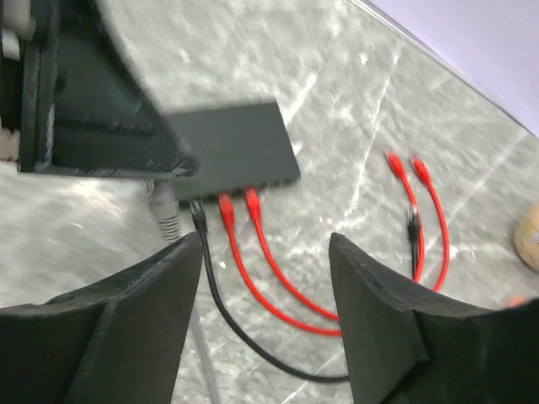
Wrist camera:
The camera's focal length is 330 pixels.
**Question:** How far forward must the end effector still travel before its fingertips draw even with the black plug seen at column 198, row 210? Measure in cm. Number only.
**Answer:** 12.2

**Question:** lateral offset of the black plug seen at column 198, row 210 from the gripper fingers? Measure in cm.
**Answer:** left: 7.3

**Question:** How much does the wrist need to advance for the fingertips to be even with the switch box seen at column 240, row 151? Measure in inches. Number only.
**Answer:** 7.3

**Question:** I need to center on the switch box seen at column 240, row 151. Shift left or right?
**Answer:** left

